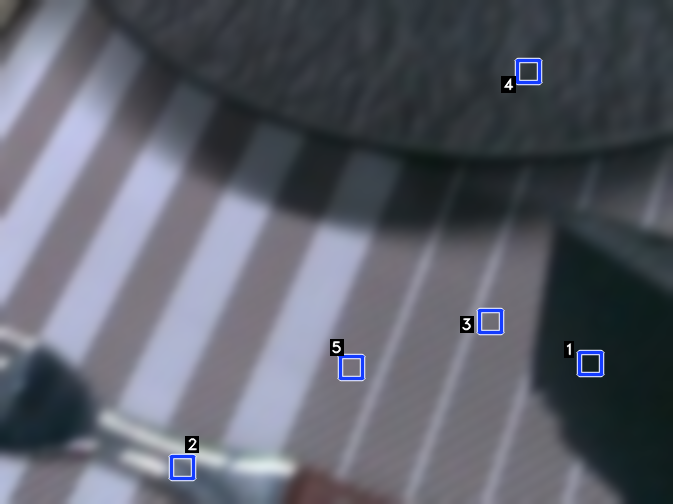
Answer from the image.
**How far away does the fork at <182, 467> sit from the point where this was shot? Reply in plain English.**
Relative to the camera, the fork at <182, 467> sits at a depth of 16.4cm.

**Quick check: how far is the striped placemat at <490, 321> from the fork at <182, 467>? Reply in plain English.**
The Euclidean distance from the striped placemat at <490, 321> to the fork at <182, 467> measures 6.9cm.

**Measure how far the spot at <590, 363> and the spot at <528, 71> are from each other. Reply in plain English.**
A string stretched from the spot at <590, 363> to the spot at <528, 71> would measure 10.2cm.

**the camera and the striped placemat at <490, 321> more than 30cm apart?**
no

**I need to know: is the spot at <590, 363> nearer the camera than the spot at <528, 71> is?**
yes

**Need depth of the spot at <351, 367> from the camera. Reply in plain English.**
The spot at <351, 367> has a depth from the camera of 17.6cm.

